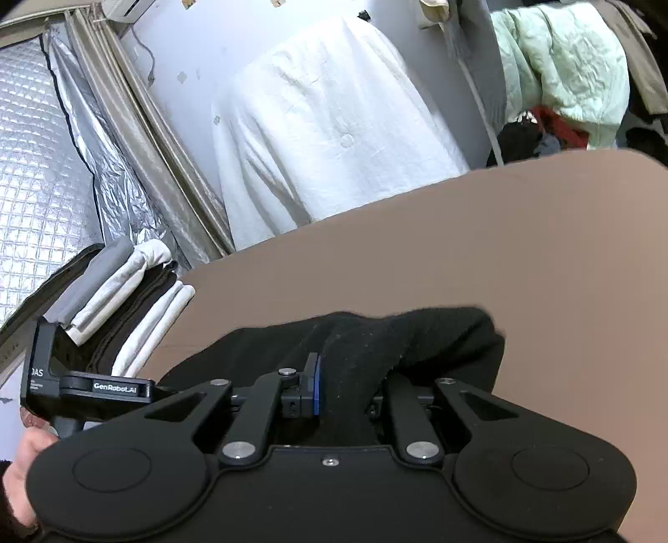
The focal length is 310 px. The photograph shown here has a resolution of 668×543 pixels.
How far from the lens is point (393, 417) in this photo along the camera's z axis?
0.073m

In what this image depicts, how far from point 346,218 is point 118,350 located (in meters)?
0.565

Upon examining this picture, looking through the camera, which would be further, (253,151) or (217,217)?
(217,217)

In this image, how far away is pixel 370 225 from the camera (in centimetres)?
57.3

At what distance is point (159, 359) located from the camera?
1.743 feet

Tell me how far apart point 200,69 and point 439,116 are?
3.667ft

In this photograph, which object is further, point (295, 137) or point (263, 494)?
point (295, 137)

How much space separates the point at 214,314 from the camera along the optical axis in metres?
0.579

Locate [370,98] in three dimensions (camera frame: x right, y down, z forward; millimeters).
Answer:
(113, -540, 739)

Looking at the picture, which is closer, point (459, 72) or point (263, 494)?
point (263, 494)

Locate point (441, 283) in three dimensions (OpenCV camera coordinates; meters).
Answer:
(0.129, -0.010, 0.342)

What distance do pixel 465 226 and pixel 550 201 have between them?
141mm

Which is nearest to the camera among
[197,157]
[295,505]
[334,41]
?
[295,505]

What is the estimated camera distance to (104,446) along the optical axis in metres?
0.049

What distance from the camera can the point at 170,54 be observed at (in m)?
1.064

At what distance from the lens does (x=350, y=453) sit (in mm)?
59

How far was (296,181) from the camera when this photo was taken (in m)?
0.862

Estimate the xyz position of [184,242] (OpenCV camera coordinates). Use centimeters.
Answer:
(-66.2, -22.8, 129.7)

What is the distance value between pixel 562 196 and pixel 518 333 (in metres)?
0.279

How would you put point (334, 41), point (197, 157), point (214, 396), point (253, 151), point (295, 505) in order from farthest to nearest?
point (197, 157)
point (253, 151)
point (334, 41)
point (214, 396)
point (295, 505)

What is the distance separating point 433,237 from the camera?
430mm

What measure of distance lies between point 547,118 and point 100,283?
128.5 cm

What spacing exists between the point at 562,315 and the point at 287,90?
92.3 centimetres
